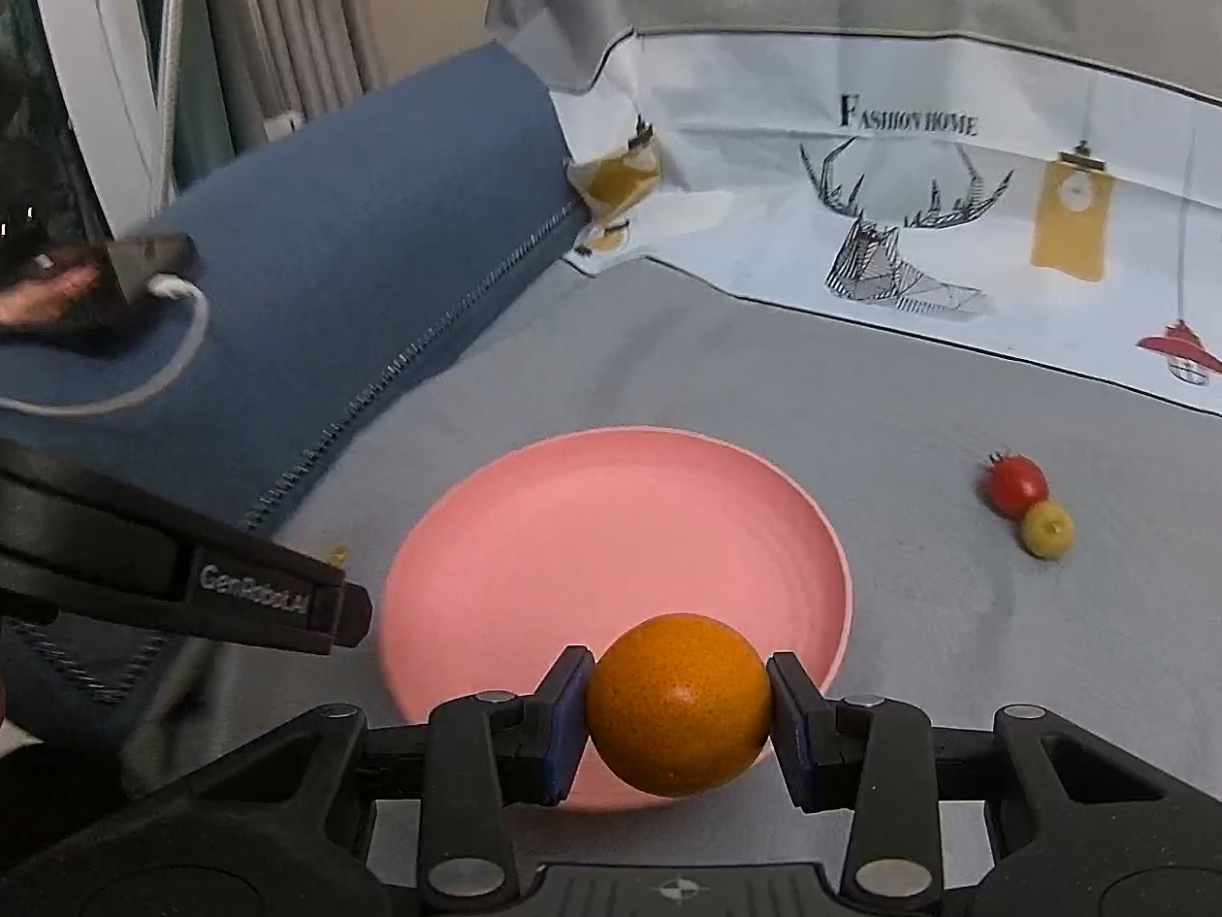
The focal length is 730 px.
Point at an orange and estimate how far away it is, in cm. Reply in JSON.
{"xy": [680, 704], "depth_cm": 11.6}
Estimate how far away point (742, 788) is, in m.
0.256
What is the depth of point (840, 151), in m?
0.557
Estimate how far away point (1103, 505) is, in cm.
34.4
